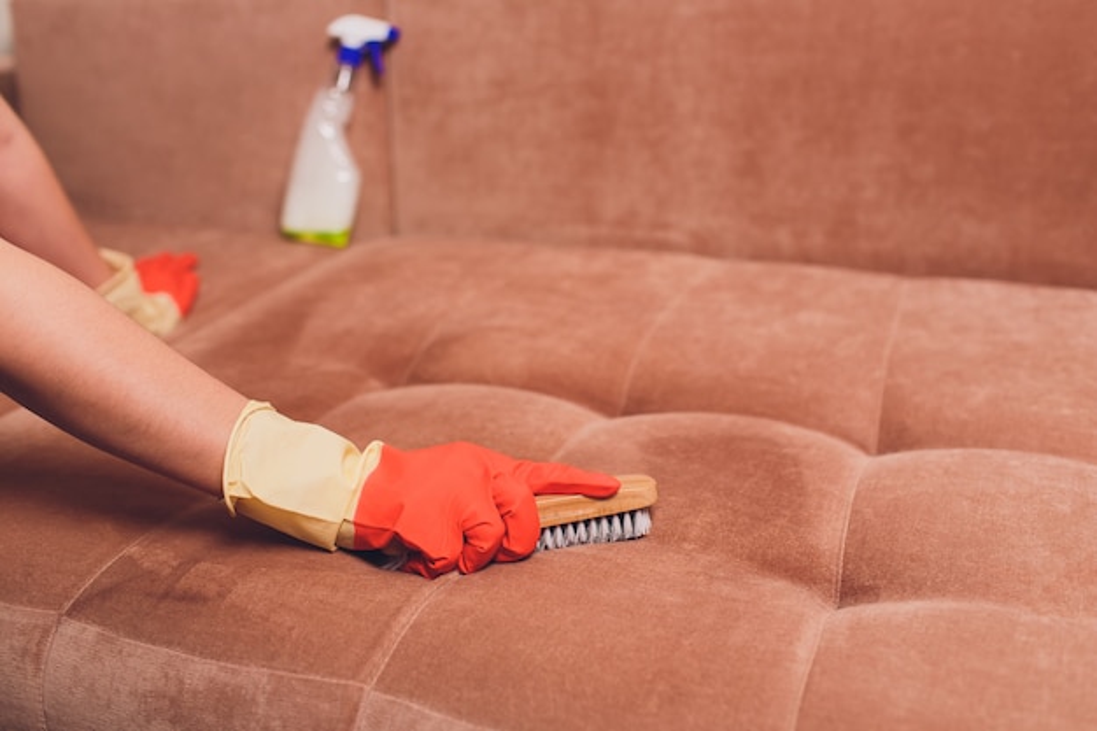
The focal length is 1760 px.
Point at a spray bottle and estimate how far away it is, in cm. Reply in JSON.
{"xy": [328, 141], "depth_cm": 188.3}
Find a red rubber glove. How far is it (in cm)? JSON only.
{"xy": [460, 505], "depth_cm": 117.3}
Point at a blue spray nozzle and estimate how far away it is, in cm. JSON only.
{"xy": [363, 41], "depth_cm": 181.8}
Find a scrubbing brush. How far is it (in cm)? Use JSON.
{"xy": [577, 521], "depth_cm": 120.4}
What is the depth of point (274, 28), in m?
1.883
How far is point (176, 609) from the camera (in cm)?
114.3
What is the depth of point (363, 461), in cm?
120.3
